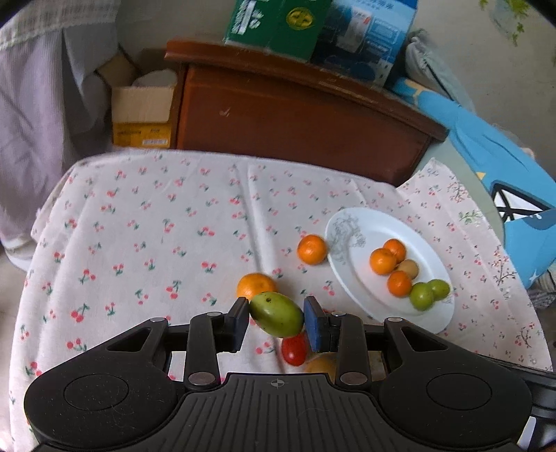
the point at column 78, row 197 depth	23.1 centimeters
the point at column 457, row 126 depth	36.3 centimeters
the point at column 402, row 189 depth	46.0 centimeters
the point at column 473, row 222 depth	33.6 centimeters
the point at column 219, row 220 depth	27.8 centimeters
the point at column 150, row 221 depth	24.7 centimeters
